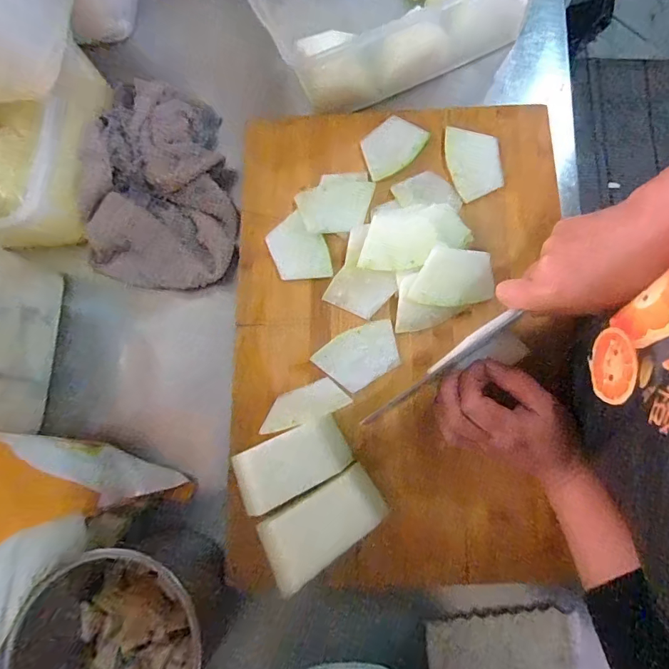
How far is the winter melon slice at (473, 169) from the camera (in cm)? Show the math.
Endpoints: (467, 130), (467, 203)
Physical span ≈ 7.3 cm
Span in the image = 203 − 130 = 73 px
Focal length ≈ 440 px
Depth = focal length × physical span / span in the image = 440 × 7.3 / 73 = 44.0 cm
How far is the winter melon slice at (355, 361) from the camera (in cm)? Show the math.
Endpoints: (319, 369), (390, 321)
Physical span ≈ 7.9 cm
Span in the image = √((390 − 319)² + (369 − 321)²) = 86 px
Depth = focal length × physical span / span in the image = 440 × 7.9 / 86 = 40.4 cm
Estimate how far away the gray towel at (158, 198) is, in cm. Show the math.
Endpoints: (156, 81), (156, 289)
Physical span ≈ 20.8 cm
Span in the image = 289 − 81 = 208 px
Depth = focal length × physical span / span in the image = 440 × 20.8 / 208 = 44.0 cm
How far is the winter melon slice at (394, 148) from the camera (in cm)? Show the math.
Endpoints: (369, 177), (427, 131)
Physical span ≈ 7.5 cm
Span in the image = √((427 − 369)² + (177 − 131)²) = 74 px
Depth = focal length × physical span / span in the image = 440 × 7.5 / 74 = 44.6 cm
